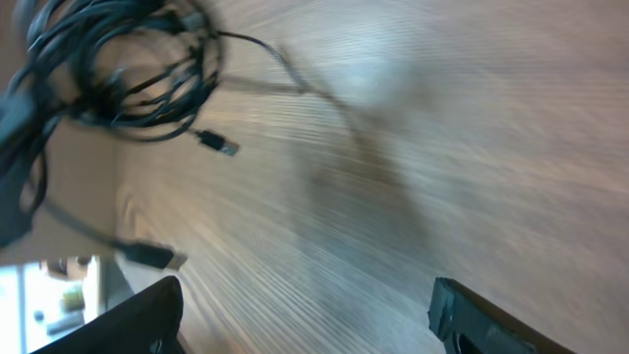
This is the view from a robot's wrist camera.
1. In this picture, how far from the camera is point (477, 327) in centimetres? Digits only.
7.3
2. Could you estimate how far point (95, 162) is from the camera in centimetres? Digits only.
79.0
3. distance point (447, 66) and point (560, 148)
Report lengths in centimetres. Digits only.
6.9
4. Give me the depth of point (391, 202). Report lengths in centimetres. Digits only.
20.3
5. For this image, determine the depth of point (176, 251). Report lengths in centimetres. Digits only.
49.9
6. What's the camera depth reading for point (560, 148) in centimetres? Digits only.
13.8
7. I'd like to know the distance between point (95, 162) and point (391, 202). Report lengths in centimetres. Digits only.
83.3
